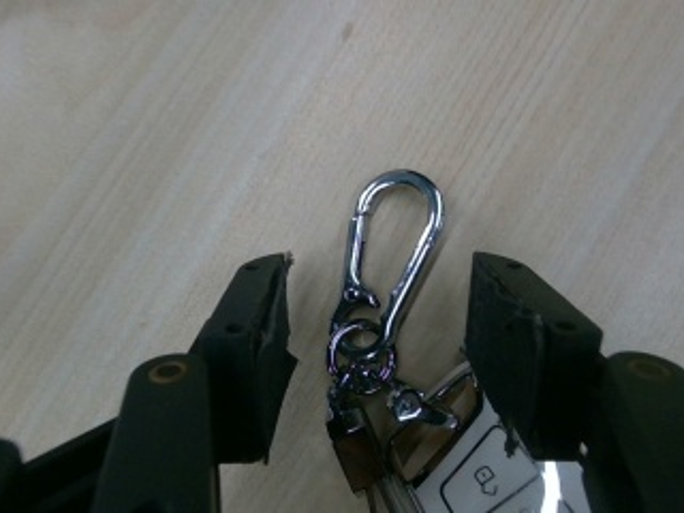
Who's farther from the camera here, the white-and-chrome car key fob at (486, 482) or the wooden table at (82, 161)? wooden table
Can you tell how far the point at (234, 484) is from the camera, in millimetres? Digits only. 117
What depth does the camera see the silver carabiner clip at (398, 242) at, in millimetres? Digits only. 117
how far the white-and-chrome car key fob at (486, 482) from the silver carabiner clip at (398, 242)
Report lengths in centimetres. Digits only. 5.7
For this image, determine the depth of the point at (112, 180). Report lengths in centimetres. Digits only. 12.1
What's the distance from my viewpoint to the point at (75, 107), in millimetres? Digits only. 123
